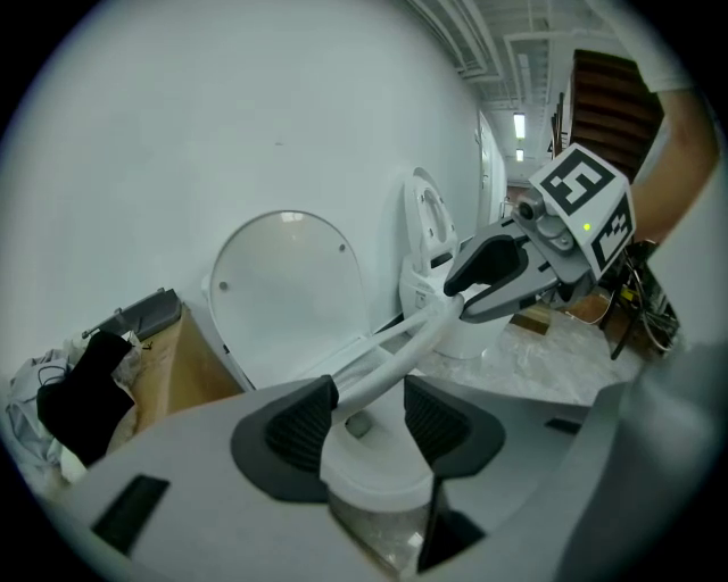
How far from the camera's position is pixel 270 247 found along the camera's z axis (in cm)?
30.8

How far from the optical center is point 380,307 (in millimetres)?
1016

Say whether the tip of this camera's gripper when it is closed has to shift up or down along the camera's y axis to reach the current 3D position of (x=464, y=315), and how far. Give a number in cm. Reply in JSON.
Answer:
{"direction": "up", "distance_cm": 2.9}

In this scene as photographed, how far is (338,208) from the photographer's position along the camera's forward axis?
2.084 ft

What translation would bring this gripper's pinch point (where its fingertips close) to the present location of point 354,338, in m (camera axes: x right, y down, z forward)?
(-0.038, 0.093, 0.413)

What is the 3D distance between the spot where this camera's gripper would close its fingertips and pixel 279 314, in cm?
30.5

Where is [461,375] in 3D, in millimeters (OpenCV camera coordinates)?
(515, 449, 787)

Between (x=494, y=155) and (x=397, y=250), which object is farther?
(x=494, y=155)

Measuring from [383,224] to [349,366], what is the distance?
26.97 inches

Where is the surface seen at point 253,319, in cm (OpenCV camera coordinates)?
(-22.4, 5.8, 31.0)

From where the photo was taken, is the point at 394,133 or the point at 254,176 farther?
the point at 394,133

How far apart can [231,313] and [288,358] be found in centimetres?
17.5

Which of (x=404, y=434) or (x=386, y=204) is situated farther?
(x=386, y=204)

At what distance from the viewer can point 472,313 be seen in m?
0.149

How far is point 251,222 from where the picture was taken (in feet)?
0.903

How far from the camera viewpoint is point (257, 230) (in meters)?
0.285

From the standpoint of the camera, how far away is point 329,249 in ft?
1.313

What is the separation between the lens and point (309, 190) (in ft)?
1.754

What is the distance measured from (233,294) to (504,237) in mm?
422

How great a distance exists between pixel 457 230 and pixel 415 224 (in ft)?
3.993

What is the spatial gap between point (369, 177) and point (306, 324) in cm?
67.5

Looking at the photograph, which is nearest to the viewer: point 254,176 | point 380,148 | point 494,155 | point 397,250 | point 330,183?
point 254,176

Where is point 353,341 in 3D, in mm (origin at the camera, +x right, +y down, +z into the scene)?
(-34, 157, 523)

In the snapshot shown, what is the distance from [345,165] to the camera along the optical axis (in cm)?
59.1

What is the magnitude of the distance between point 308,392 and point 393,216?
3.058 ft

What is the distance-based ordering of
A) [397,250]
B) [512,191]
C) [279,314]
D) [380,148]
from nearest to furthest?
[279,314], [380,148], [397,250], [512,191]

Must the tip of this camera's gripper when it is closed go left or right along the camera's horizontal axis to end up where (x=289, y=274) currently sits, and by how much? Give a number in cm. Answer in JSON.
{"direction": "left", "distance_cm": 16.6}
